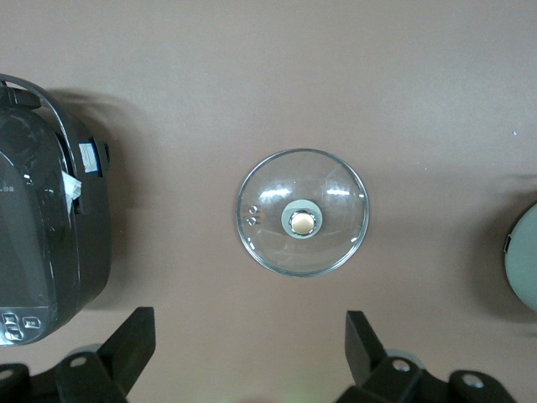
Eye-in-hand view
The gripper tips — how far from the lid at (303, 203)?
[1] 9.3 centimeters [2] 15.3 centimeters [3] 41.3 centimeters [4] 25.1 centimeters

[3]

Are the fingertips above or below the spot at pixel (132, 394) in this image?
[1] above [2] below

[1]

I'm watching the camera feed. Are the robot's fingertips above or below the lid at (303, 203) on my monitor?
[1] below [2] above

[1]

